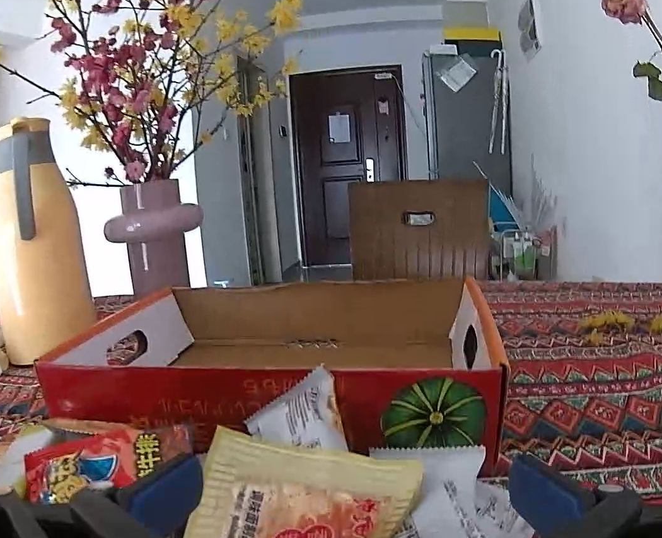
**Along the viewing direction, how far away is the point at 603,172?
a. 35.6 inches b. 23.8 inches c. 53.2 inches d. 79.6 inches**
c.

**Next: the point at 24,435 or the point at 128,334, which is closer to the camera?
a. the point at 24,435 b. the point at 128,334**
a.

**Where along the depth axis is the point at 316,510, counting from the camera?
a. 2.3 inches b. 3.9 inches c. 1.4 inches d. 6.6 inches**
d.

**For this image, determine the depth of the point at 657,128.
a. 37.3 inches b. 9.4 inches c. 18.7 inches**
a.

